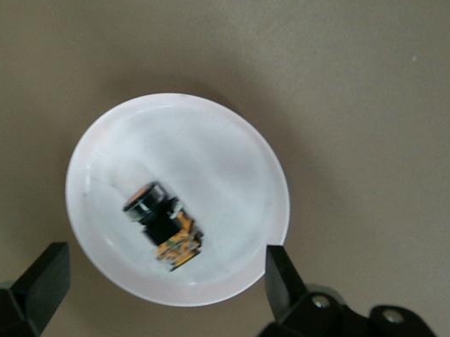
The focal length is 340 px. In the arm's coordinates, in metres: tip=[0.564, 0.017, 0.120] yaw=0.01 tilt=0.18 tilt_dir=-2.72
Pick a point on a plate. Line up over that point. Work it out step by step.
Plate: at (182, 142)
Going straight down, the gripper lands at: (201, 176)
Offset right in the picture ≈ -0.016 m
Offset up in the picture ≈ 0.028 m
Picture right, in the arm's axes = (cos(yaw), sin(yaw)) = (cos(0.01), sin(0.01)) = (1.000, 0.010)
Picture up, in the arm's axes = (-sin(yaw), cos(yaw)) = (-0.010, 1.000)
Move = offset right · picture right + offset up · picture up = -0.016 · (1.000, 0.010) + 0.028 · (-0.010, 1.000) = (-0.016, 0.028) m
Target = tip + move = (0.564, 0.017) + (-0.016, 0.028) = (0.548, 0.045) m
Distance to move = √((-0.016)² + 0.028²) = 0.032 m
Lined up before the move (within 0.02 m)? 0.032 ≥ 0.02, so no
